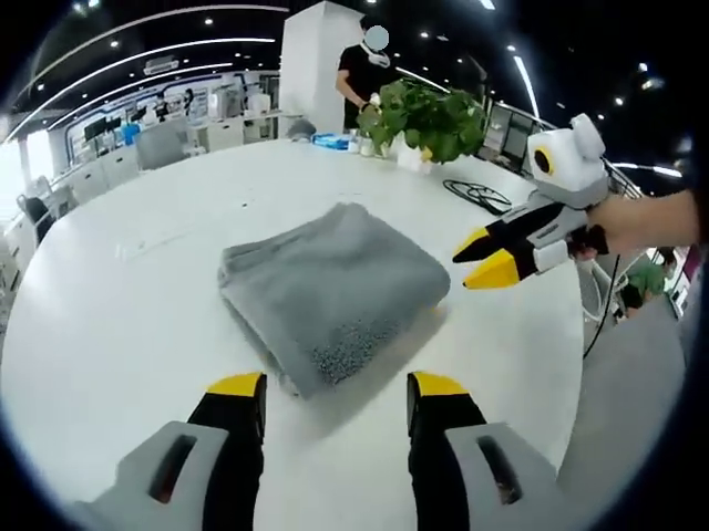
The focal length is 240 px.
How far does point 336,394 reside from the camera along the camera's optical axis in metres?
0.164

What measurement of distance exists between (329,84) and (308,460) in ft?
11.306

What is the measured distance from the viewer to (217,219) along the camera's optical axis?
1.125 ft

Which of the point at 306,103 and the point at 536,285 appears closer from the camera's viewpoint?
the point at 536,285

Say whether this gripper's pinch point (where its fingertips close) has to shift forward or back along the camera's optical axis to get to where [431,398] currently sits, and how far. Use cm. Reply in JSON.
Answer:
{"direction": "back", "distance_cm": 4.6}

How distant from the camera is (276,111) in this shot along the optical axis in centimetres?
260.8

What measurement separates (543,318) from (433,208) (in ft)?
1.015

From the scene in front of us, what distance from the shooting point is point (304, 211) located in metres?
0.379

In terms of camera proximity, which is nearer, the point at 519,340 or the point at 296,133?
the point at 519,340

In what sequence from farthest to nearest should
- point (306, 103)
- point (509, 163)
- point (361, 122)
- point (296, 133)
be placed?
1. point (509, 163)
2. point (306, 103)
3. point (296, 133)
4. point (361, 122)

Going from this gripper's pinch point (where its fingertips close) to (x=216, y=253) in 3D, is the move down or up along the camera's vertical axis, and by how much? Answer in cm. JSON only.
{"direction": "up", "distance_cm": 7.2}

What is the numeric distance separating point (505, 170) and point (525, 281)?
137.5 cm

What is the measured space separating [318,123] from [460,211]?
2903mm

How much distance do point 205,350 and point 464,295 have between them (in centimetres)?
29.1

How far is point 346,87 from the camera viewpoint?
118.0cm

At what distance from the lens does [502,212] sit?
1.627ft

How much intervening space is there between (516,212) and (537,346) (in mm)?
168

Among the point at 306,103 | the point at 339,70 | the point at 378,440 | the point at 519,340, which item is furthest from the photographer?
the point at 306,103

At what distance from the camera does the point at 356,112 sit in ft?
4.336

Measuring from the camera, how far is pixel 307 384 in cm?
13.7

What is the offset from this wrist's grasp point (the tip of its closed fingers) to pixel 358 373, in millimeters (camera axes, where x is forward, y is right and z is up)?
(55, 13, -34)

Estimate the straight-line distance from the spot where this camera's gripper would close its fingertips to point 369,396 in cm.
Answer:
6.7

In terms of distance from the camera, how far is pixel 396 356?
7.68 inches

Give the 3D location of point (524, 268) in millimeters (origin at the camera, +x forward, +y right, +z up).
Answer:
(152, 147, 1)

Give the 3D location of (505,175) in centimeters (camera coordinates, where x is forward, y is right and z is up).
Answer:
(105.5, 93.0, 55.2)

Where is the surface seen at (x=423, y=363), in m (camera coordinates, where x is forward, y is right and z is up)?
(0.192, 0.070, -0.084)

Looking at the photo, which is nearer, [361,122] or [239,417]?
[239,417]
